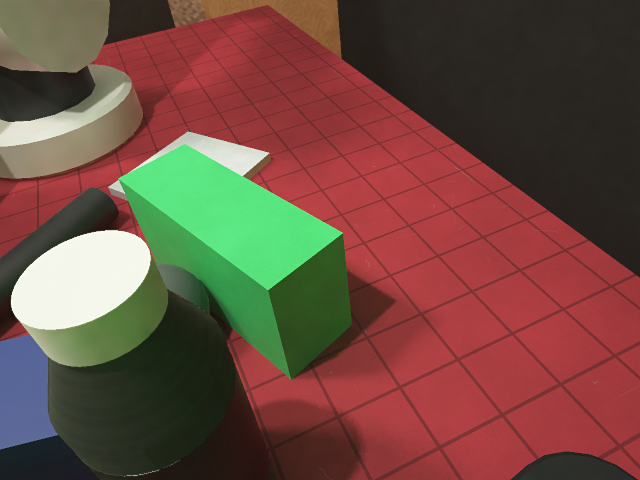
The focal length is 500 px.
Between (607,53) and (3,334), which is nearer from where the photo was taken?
(3,334)

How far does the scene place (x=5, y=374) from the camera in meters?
0.179

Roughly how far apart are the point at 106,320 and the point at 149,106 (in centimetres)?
38.4

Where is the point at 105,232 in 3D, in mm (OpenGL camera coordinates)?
(-52, 2, -120)

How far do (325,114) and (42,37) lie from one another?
0.202m

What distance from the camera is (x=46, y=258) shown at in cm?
11.5

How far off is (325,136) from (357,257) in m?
0.134

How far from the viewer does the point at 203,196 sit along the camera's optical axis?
229 mm

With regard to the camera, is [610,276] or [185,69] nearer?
[610,276]

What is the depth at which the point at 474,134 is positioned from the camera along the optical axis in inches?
19.49

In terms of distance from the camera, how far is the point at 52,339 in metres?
0.101

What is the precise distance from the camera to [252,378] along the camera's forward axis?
8.76 inches

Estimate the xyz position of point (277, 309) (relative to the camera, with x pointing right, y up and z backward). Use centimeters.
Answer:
(-1.6, -2.7, -19.0)

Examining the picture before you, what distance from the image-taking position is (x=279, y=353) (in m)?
0.212

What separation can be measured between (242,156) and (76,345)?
262mm

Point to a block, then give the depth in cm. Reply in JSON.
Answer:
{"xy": [246, 254], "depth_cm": 19.6}

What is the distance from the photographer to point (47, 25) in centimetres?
32.5

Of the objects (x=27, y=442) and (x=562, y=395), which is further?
(x=562, y=395)
